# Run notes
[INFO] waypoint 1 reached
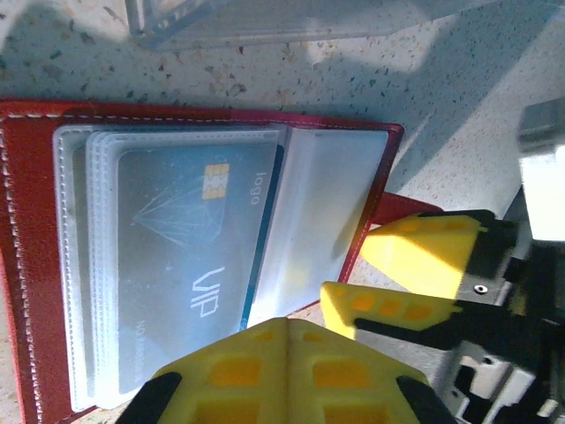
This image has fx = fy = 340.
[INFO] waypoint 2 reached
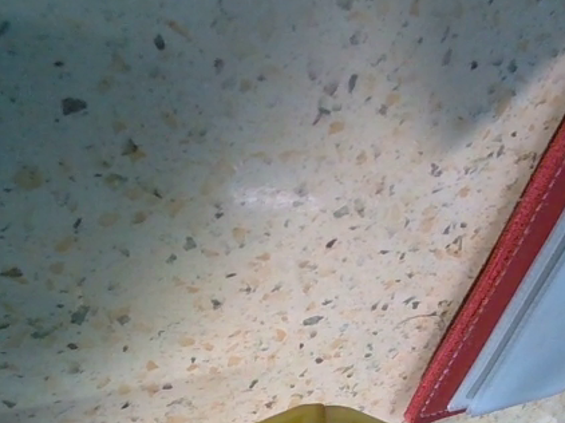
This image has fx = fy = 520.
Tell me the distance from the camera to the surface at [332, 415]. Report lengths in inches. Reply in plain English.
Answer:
It's about 3 inches away.
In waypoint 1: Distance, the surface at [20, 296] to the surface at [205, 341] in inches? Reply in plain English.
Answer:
They're about 3 inches apart.
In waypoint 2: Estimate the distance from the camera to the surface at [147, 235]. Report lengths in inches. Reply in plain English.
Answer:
Somewhere near 3 inches.
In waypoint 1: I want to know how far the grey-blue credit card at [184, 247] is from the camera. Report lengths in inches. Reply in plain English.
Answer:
Around 4 inches.
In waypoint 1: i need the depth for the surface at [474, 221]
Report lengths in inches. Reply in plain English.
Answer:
About 7 inches.
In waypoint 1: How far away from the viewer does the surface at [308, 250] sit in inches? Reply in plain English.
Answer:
Close to 6 inches.
